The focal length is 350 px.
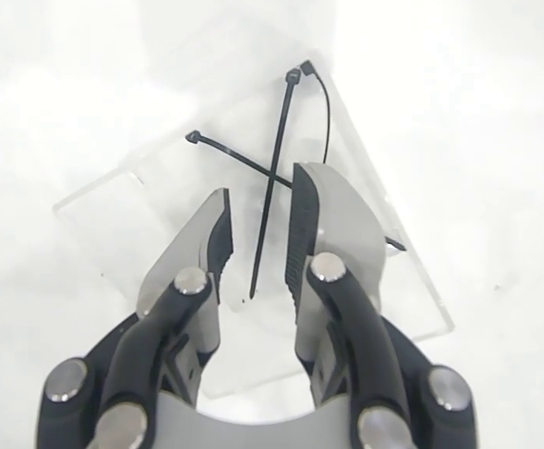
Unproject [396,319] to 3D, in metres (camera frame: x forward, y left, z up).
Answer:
(0.163, -0.055, -0.041)

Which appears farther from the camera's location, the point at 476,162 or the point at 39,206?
the point at 39,206

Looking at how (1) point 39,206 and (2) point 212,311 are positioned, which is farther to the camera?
(1) point 39,206

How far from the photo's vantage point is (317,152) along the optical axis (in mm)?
130

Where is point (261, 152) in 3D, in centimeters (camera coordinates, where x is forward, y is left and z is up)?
(13.2, 0.4, 2.9)

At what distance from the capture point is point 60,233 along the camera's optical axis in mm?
160

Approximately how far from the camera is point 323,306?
83mm

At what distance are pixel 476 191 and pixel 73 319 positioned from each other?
0.660 ft

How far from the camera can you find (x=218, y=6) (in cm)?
10.9

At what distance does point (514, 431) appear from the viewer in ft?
0.616

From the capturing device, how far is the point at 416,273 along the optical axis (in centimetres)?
15.1

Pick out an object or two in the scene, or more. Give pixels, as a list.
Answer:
- black zip tie [278, 139]
- clear plate [410, 271]

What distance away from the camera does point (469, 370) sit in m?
0.173

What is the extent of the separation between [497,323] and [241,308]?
112mm

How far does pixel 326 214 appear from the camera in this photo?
0.097m

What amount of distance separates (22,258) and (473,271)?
209 mm

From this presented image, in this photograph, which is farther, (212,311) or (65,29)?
(65,29)

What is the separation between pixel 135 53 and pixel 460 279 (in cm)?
15.7
